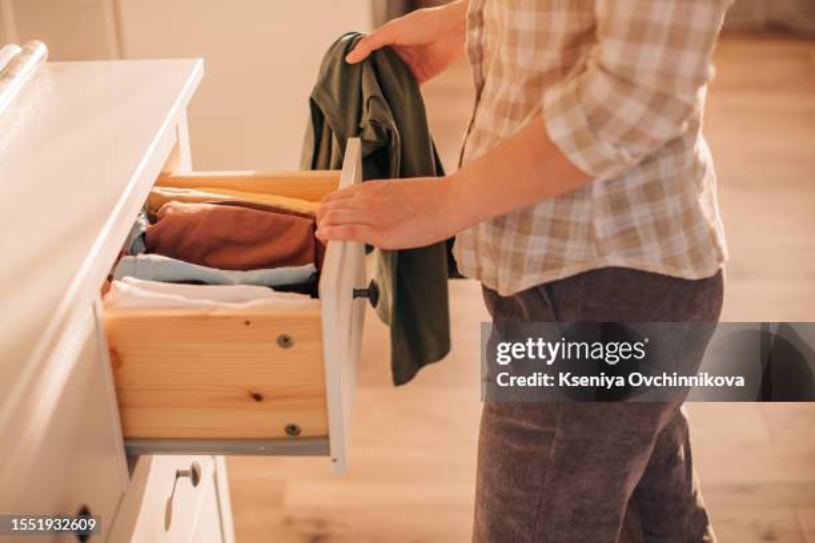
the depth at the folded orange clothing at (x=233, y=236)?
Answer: Along the camera's viewing axis, the folded orange clothing at (x=233, y=236) is 7.5 feet out.
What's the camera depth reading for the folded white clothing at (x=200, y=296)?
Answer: In this image, the depth of the folded white clothing at (x=200, y=296) is roughly 7.0 feet.
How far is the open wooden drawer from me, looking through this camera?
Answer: Measured from the camera, the open wooden drawer is 6.8 feet away.
